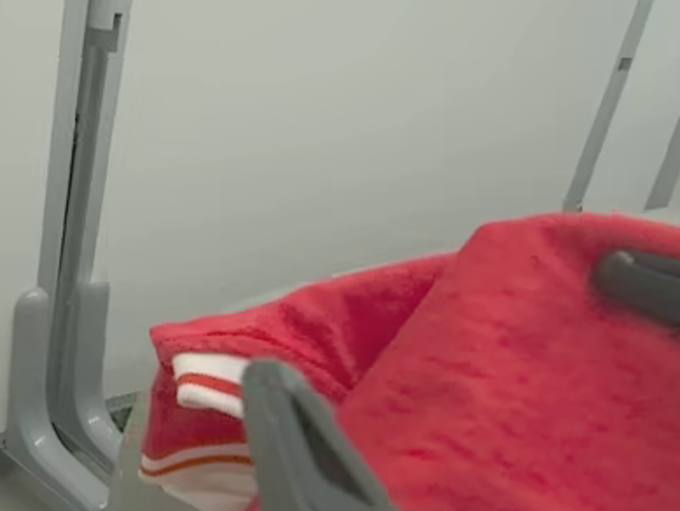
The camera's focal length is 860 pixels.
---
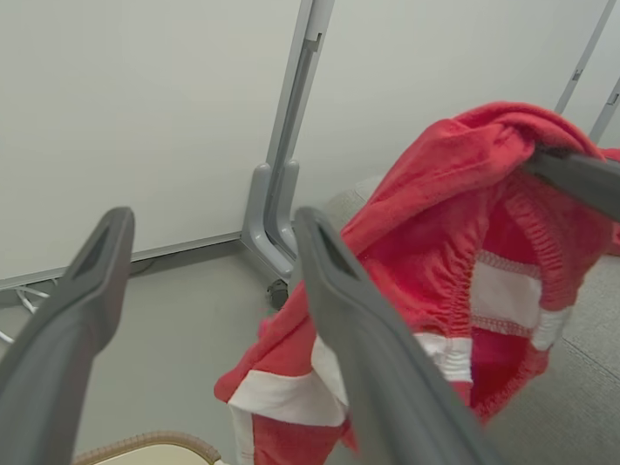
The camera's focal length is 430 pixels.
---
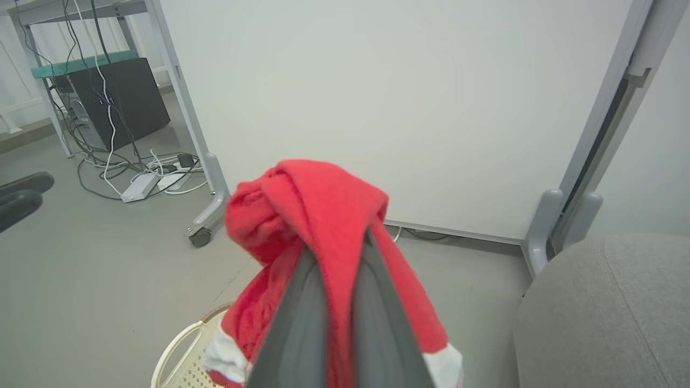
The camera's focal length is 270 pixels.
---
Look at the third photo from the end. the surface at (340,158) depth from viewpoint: 43.2 in
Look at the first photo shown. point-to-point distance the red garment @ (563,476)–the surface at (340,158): 36.5 in
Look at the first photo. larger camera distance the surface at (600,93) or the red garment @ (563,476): The surface at (600,93)
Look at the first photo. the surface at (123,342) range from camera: 36.4 in
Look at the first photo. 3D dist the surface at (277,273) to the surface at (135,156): 12.1 in
